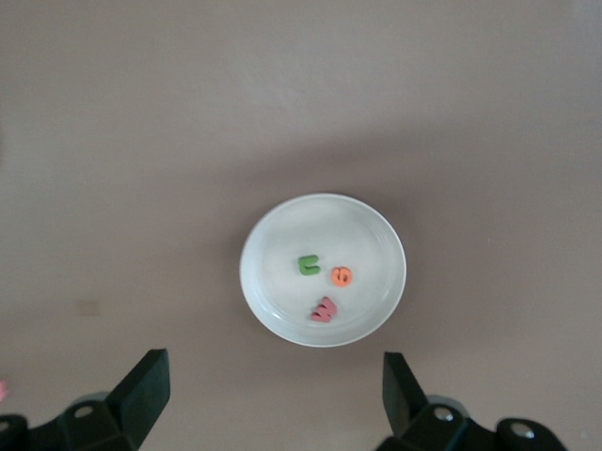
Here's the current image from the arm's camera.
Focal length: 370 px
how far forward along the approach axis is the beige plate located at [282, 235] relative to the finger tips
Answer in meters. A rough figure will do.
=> Around 0.28 m.
